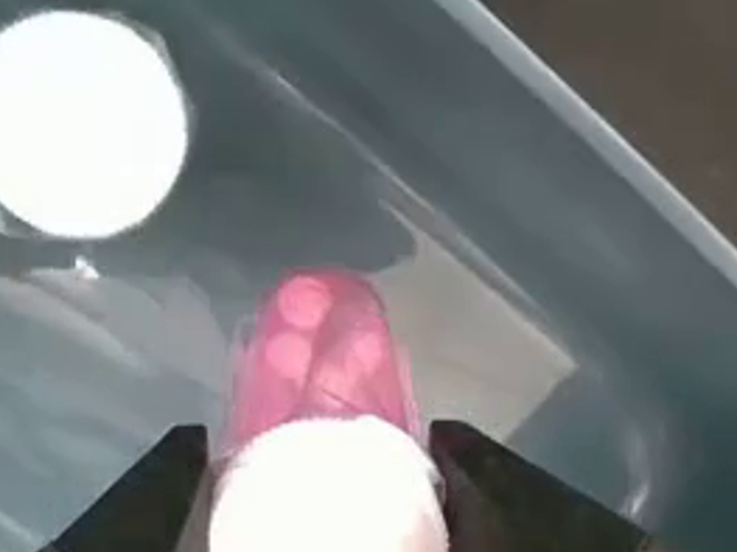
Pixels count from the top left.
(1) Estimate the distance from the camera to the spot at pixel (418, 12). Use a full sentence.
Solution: The spot at pixel (418, 12) appears at a camera distance of 10.7 cm.
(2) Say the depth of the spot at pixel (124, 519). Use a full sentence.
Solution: The camera depth at the spot at pixel (124, 519) is 7.6 cm.
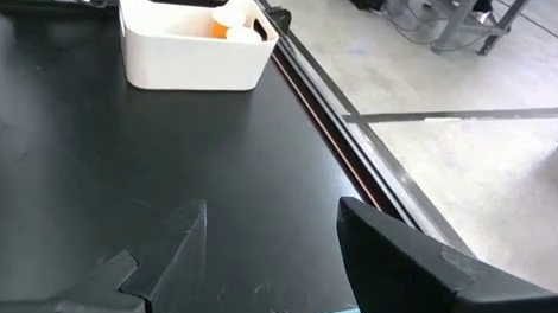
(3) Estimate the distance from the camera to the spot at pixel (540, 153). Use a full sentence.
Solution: The spot at pixel (540, 153) appears at a camera distance of 250.5 cm.
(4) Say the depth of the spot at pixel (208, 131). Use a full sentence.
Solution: The camera depth at the spot at pixel (208, 131) is 45.6 cm.
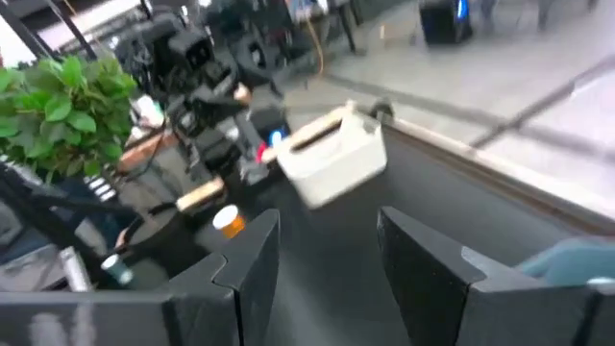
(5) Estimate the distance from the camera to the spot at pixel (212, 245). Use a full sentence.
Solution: The spot at pixel (212, 245) appears at a camera distance of 64.1 cm.
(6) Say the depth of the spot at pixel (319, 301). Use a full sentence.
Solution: The camera depth at the spot at pixel (319, 301) is 42.5 cm.
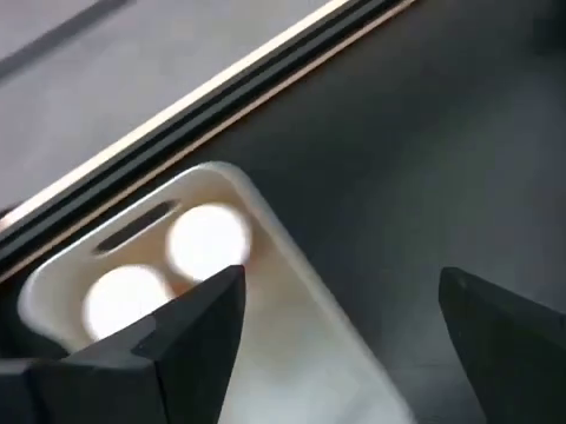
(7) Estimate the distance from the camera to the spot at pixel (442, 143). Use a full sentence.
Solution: The spot at pixel (442, 143) appears at a camera distance of 30.3 cm.
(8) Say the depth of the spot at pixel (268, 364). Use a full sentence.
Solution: The camera depth at the spot at pixel (268, 364) is 27.3 cm.
